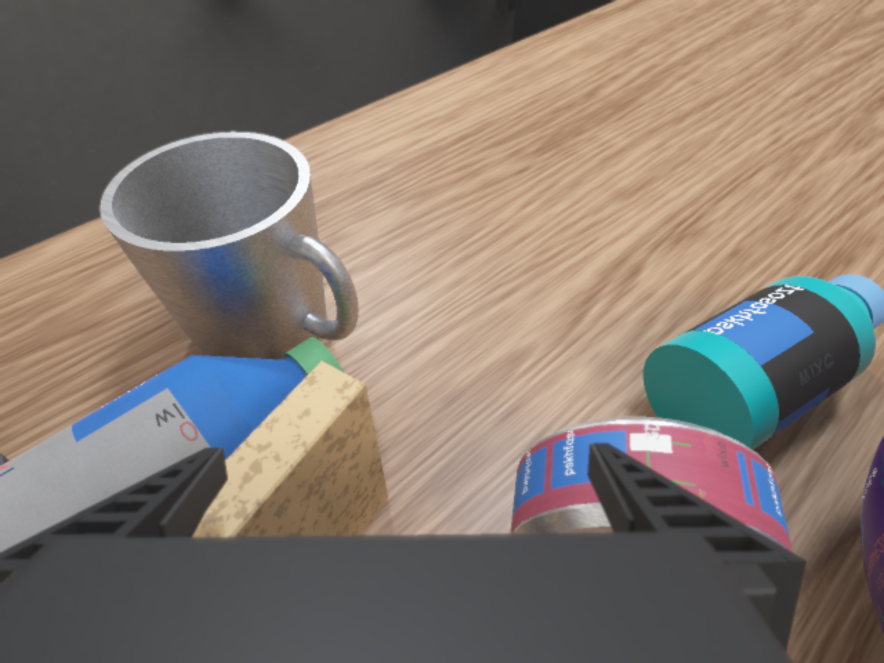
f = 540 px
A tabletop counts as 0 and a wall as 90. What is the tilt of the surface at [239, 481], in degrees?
0
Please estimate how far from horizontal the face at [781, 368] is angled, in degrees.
29
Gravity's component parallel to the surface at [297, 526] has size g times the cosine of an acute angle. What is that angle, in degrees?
0
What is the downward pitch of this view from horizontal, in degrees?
49
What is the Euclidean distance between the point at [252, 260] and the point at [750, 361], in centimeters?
20.2
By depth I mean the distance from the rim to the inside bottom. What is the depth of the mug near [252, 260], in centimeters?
8.6
